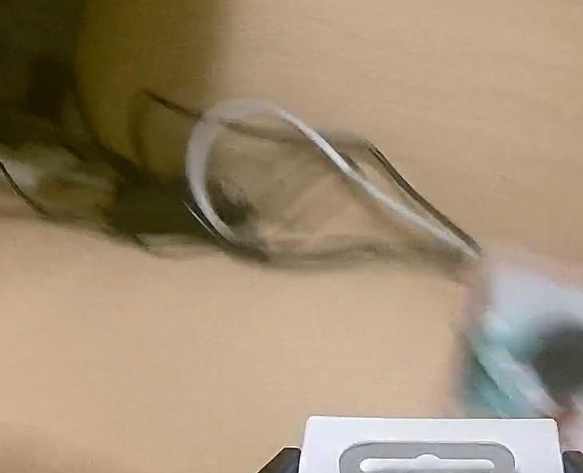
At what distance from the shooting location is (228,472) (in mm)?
292

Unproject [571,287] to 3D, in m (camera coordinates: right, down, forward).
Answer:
(0.197, 0.034, 0.399)

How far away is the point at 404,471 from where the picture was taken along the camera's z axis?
0.370 ft

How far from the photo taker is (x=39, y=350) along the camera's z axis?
0.36 meters

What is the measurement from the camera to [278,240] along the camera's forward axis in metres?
0.52

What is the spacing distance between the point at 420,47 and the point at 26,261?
343 millimetres

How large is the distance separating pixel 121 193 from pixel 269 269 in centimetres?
15.1

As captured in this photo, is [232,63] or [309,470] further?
[232,63]

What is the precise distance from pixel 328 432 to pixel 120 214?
0.40 metres

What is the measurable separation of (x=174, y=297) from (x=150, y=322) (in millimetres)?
36

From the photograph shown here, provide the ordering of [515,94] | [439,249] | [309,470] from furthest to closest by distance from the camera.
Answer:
[439,249], [515,94], [309,470]

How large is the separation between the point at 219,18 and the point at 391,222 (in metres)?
0.23

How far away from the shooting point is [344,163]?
48.6cm

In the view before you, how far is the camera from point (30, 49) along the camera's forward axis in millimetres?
404

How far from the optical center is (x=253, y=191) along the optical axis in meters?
0.54

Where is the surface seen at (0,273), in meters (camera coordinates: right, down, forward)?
(-0.228, 0.022, 0.435)

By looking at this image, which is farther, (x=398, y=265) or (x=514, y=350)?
(x=398, y=265)

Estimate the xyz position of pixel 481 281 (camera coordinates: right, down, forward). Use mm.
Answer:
(125, 29, 387)

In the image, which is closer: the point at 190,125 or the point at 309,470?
the point at 309,470

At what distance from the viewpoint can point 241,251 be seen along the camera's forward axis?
479mm

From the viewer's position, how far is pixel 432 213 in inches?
18.74

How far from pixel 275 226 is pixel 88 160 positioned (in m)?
0.20

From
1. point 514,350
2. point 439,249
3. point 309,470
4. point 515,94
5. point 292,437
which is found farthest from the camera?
point 439,249
